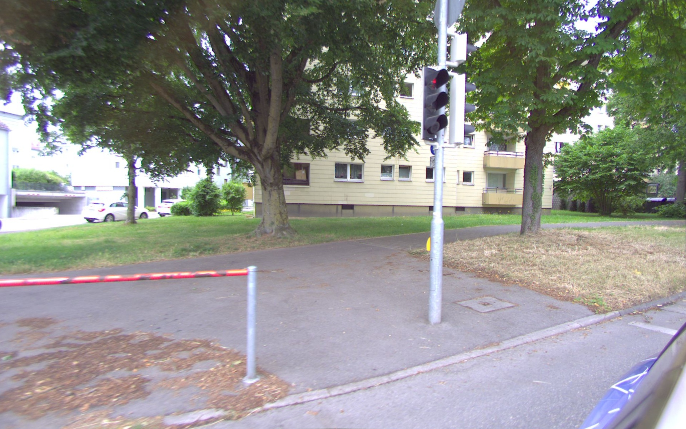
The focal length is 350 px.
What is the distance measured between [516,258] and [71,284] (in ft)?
28.7

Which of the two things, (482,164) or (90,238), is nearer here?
(90,238)

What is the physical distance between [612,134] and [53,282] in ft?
105

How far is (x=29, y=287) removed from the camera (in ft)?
19.6

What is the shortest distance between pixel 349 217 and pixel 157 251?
12.3 meters

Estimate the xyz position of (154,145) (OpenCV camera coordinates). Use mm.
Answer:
(-6320, -2143, 12180)

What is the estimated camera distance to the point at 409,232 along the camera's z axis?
538 inches

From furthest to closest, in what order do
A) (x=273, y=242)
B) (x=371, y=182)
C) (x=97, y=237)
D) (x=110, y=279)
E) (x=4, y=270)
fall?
(x=371, y=182)
(x=97, y=237)
(x=273, y=242)
(x=4, y=270)
(x=110, y=279)

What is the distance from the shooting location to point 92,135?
39.3ft

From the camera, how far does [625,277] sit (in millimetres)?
6188

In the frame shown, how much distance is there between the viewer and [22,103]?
38.1 ft

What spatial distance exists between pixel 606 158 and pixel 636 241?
61.9ft

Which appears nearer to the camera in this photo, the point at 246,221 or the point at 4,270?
the point at 4,270

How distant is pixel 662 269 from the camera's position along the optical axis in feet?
22.2

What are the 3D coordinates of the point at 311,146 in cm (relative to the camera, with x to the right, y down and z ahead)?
(-137, -318, 1824)

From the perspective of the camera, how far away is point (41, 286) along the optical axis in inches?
237

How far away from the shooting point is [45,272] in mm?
7003

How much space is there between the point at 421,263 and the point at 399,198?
15.5m

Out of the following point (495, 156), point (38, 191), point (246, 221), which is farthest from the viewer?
point (38, 191)

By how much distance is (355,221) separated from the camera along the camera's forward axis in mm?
18144

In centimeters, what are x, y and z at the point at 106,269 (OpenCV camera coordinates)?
(-475, 117, 726)

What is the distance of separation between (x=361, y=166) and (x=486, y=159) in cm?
1034
